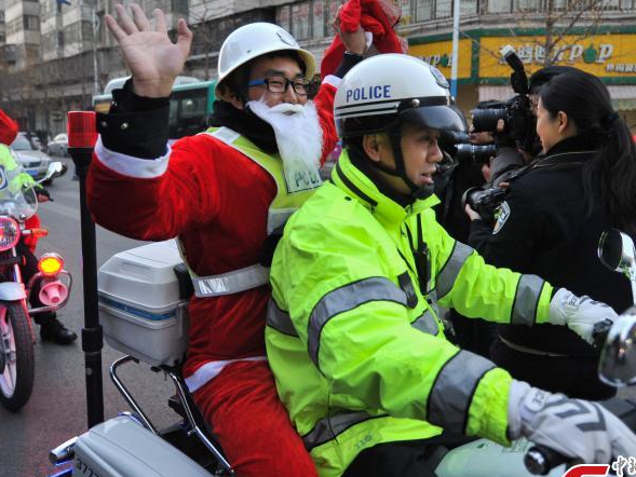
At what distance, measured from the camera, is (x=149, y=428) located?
217cm

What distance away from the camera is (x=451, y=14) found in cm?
2371

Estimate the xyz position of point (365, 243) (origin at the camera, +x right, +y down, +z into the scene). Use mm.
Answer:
(128, 13, 1682)

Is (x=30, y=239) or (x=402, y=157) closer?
(x=402, y=157)

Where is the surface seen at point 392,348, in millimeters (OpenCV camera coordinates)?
(171, 252, 1434)

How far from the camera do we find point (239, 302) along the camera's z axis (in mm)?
2084

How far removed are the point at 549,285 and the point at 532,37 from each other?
841 inches

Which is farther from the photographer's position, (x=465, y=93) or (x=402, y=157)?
(x=465, y=93)

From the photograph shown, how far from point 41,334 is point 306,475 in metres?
4.31

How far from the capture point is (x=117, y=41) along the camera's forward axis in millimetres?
1674

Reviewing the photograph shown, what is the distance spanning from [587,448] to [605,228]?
135cm

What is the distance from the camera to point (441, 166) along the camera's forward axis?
75.7 inches

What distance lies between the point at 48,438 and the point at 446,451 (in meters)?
2.80

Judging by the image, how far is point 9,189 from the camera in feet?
15.3

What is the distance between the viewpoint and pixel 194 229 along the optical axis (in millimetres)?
2082

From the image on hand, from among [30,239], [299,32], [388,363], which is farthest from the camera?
[299,32]

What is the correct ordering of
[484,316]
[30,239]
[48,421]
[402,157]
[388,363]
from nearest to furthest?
1. [388,363]
2. [402,157]
3. [484,316]
4. [48,421]
5. [30,239]

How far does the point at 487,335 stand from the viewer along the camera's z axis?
136 inches

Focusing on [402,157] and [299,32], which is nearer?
[402,157]

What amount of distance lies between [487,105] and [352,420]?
7.53 ft

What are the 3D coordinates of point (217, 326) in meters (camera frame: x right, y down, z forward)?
(-0.34, 0.30, 2.07)

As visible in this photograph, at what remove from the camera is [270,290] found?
216cm

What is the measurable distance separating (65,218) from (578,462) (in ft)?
39.3
